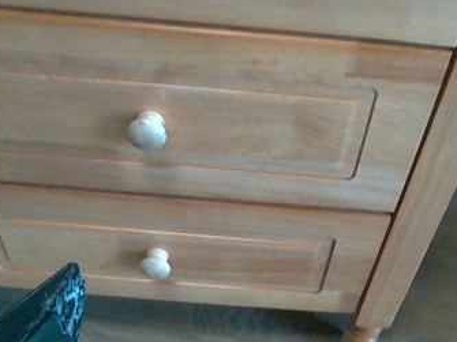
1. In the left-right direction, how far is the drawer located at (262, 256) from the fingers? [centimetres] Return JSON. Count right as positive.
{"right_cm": -0.1}
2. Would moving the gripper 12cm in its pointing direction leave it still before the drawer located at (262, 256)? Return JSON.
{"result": true}
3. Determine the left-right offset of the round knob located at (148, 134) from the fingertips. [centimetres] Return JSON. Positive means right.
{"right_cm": -7.6}
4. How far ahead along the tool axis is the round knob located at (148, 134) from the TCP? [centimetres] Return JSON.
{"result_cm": 23.2}
